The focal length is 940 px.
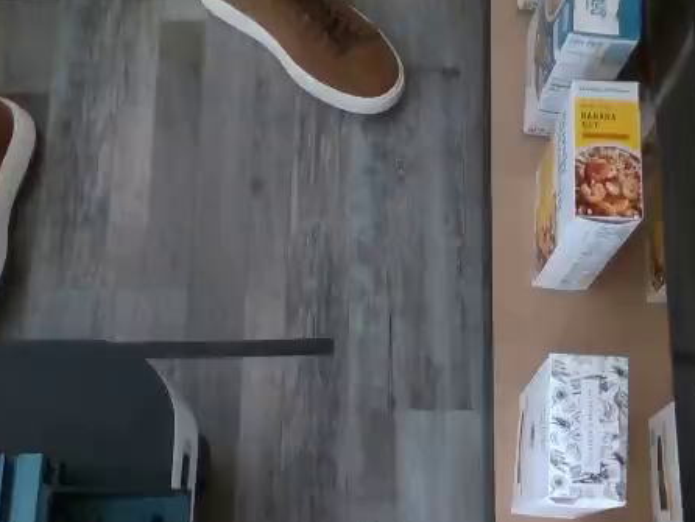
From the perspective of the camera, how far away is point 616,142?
26.42 inches

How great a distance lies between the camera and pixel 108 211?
102.9 cm

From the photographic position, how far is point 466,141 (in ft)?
3.342

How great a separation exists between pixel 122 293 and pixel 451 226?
1.165 feet

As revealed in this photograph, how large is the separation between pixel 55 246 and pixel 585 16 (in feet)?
2.019

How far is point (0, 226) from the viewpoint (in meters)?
0.999

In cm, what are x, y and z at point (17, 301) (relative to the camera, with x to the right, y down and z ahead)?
(-35.0, 4.4, 101.1)

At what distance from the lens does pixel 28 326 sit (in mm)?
1002

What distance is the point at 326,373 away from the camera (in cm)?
95.8

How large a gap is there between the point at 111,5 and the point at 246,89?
0.190 metres

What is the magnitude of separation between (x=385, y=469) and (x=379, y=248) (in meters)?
0.231

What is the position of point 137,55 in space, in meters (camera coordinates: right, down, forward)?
(-0.235, -0.230, 1.082)

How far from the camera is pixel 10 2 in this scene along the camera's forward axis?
43.71 inches

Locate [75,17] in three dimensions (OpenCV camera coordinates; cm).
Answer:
(-30.9, -27.5, 109.9)

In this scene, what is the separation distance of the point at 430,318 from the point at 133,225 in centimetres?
33.6

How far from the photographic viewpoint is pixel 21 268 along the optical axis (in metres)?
1.021

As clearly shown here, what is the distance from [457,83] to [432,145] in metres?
0.078

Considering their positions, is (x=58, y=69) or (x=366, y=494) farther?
(x=58, y=69)

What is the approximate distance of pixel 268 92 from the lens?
1.059 m
